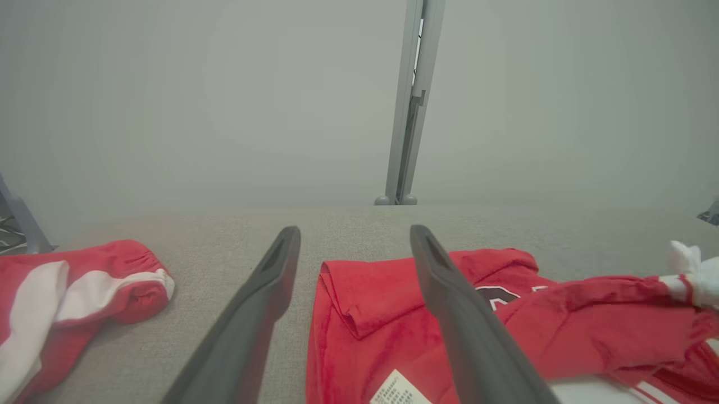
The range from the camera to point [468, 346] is 6 cm.
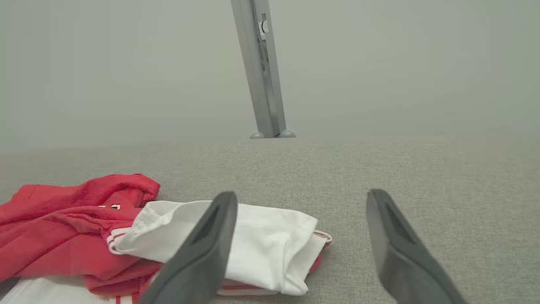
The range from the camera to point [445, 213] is 28 cm.
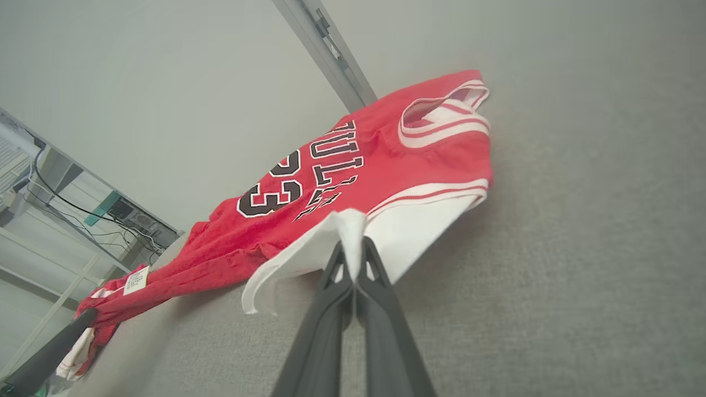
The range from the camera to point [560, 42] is 26 cm.
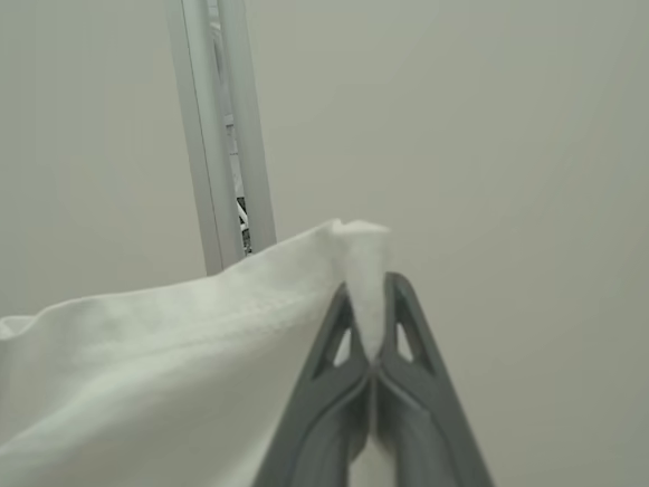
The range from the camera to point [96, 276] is 64 cm.
